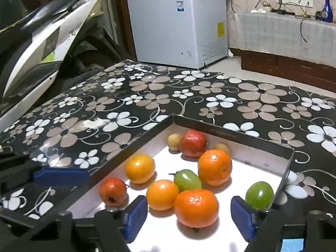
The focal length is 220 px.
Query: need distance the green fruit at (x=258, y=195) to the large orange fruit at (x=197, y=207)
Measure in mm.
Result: Approx. 61 millimeters
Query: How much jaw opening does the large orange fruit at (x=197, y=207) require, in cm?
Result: Approx. 4.0 centimeters
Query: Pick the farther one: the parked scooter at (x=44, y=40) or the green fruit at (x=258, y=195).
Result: The parked scooter
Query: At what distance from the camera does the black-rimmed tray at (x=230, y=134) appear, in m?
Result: Approx. 0.264 meters
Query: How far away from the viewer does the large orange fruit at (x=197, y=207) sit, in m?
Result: Approx. 0.186 meters
